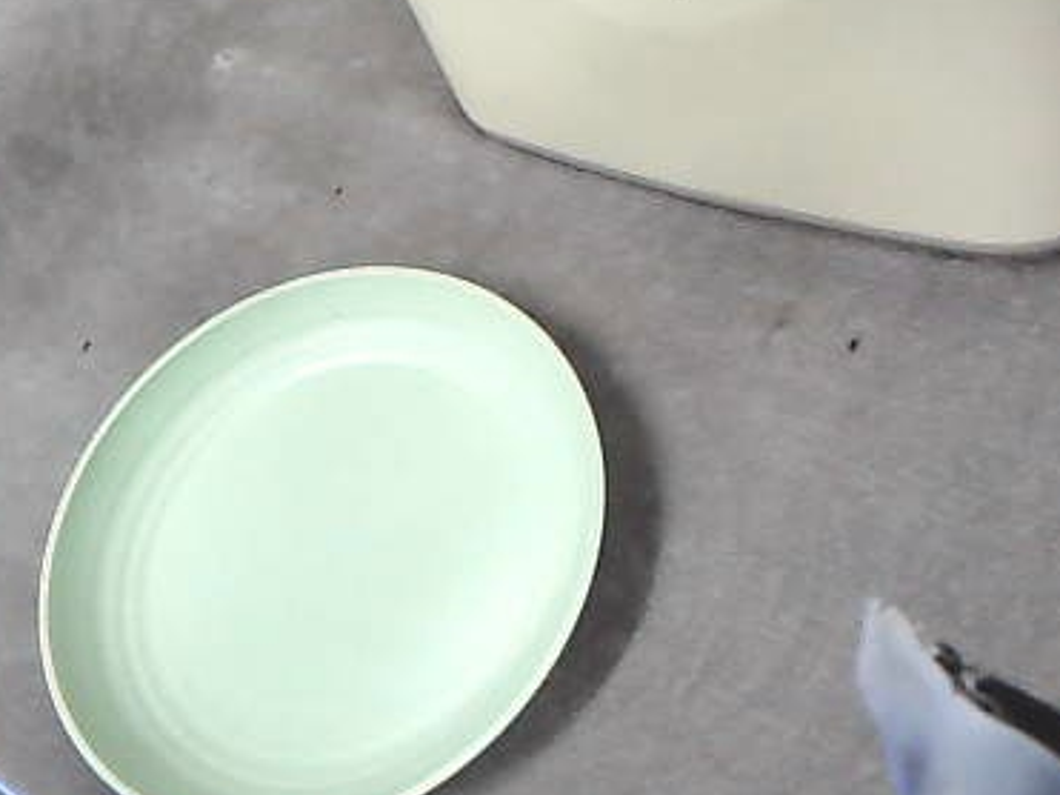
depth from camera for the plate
I'd estimate 43.9 cm.

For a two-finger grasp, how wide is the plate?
19.7 cm or so.

